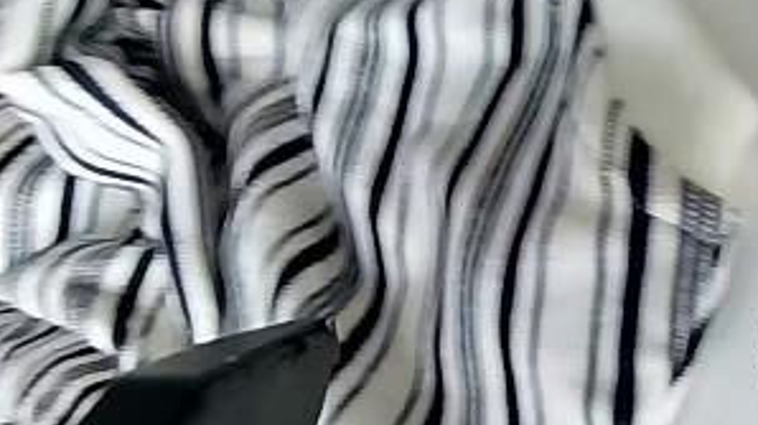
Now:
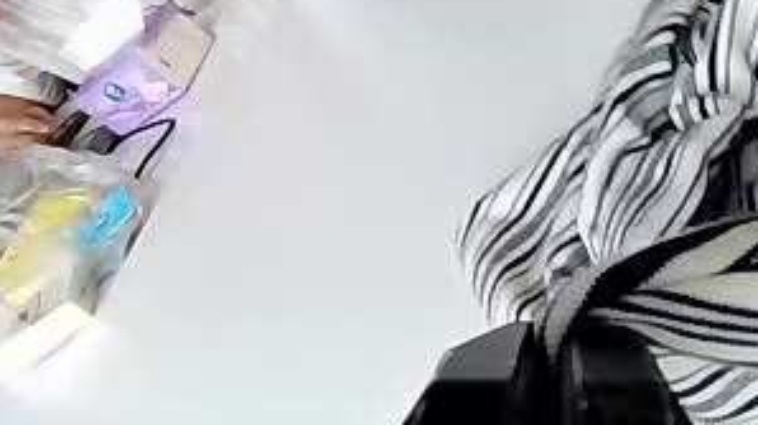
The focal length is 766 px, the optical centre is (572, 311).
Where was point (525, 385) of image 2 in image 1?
on the gripper
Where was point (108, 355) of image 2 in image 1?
out of view
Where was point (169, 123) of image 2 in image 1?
out of view
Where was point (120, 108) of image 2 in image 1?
out of view
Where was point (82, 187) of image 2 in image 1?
out of view
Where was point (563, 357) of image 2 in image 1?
on the gripper
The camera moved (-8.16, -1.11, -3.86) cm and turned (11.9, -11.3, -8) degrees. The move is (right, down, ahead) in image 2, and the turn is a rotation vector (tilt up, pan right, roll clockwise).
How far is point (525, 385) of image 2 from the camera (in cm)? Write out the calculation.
In image 1: it moves with the camera, so can't triangulate
Estimated depth ≈ 8.1 cm
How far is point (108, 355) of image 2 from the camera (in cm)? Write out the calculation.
In image 1: out of view, so can't triangulate
Estimated depth ≈ 54.6 cm
